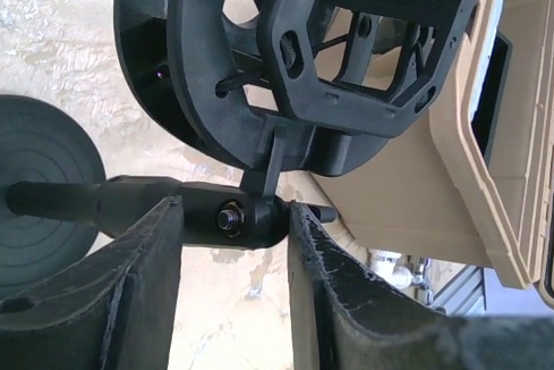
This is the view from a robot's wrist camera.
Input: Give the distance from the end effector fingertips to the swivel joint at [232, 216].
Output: Something like 0.7cm.
